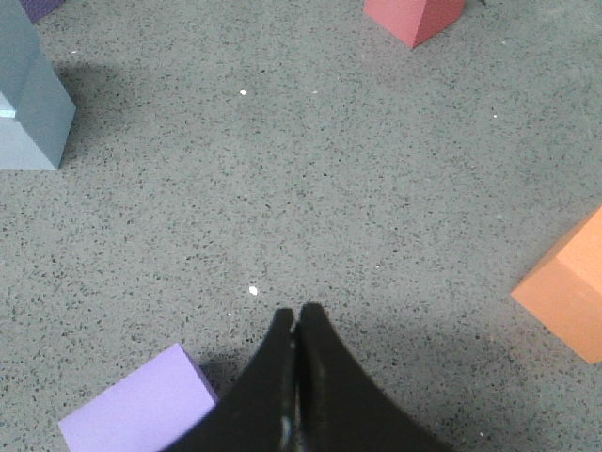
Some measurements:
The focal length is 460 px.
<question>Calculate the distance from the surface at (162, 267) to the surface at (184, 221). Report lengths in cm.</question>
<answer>3.6 cm</answer>
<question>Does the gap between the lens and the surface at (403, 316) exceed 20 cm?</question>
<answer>yes</answer>
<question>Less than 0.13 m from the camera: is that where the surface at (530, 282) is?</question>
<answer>no</answer>
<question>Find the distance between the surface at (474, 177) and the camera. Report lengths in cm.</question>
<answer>34.4 cm</answer>
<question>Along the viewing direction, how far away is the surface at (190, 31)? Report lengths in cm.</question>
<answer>41.0 cm</answer>
